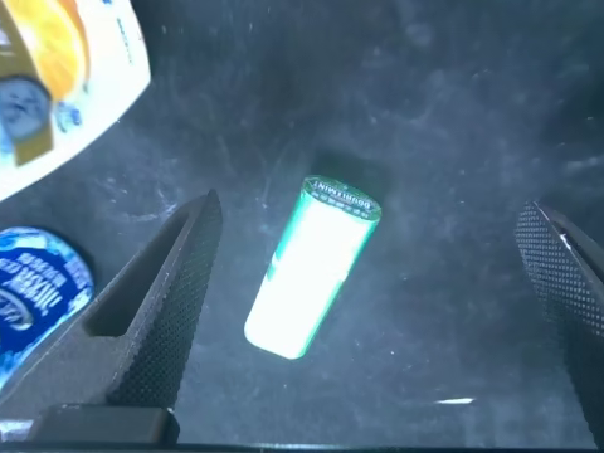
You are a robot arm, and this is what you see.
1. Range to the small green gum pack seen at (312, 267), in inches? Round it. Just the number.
6
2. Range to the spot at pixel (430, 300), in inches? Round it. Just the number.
7
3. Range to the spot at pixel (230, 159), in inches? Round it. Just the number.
6
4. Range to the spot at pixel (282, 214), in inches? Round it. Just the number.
7
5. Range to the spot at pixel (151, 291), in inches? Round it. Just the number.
4
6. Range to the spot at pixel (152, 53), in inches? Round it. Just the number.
6
